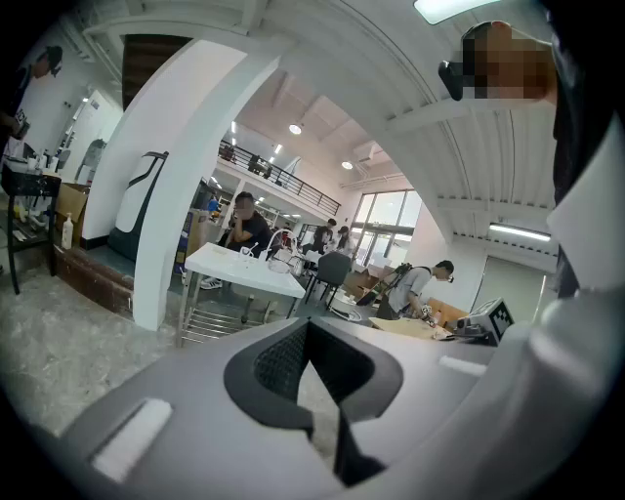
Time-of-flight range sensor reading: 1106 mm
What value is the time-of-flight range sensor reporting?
The time-of-flight range sensor is reporting 1106 mm.
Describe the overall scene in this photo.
This is a wide, fisheye view of a bright indoor workspace with white walls, a high white ceiling and an upper level behind a railing. Several people are sitting or standing around tables with equipment and clutter. Dark gripper parts appear in the foreground.
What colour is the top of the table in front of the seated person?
The tabletop is white.
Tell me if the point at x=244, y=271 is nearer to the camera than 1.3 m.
Yes.
